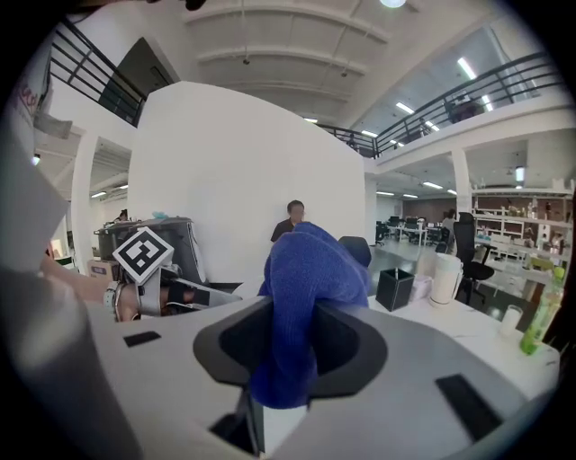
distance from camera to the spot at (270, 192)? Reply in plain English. From where the picture was taken, the spot at (270, 192) is about 1.69 metres away.
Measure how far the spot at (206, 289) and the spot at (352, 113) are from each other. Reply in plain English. The segment joining the spot at (206, 289) and the spot at (352, 113) has a length of 6.80 metres.
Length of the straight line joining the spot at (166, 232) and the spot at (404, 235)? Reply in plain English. A string stretched from the spot at (166, 232) to the spot at (404, 235) would measure 8.07 metres.
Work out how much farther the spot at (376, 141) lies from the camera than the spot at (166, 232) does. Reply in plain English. The front-to-back separation from the spot at (166, 232) back to the spot at (376, 141) is 2.61 metres.
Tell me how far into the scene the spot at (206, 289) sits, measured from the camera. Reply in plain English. The spot at (206, 289) is at a depth of 0.16 metres.
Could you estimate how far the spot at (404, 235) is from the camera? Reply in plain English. In this image, the depth of the spot at (404, 235) is roughly 5.52 metres.
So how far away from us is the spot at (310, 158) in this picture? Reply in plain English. The estimated depth of the spot at (310, 158) from the camera is 1.75 metres.
